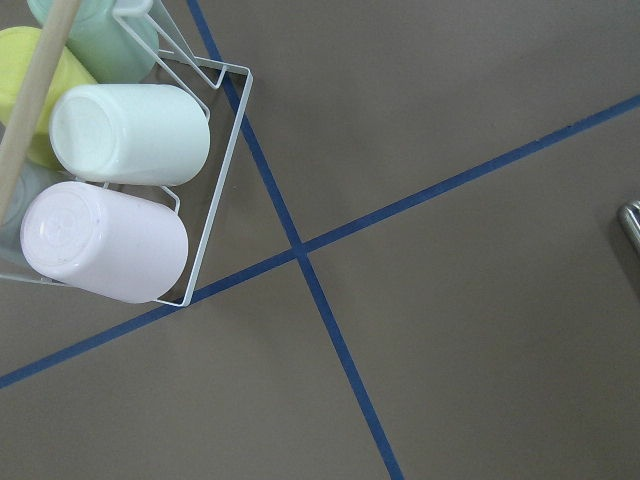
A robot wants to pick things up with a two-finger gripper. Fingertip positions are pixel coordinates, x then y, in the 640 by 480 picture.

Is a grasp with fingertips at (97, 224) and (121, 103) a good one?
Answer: No

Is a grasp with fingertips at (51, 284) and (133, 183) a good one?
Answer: Yes

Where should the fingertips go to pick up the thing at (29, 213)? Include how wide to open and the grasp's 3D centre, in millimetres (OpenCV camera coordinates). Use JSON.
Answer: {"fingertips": [[83, 307], [124, 177]], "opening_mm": 85, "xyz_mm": [-135, -1, 292]}

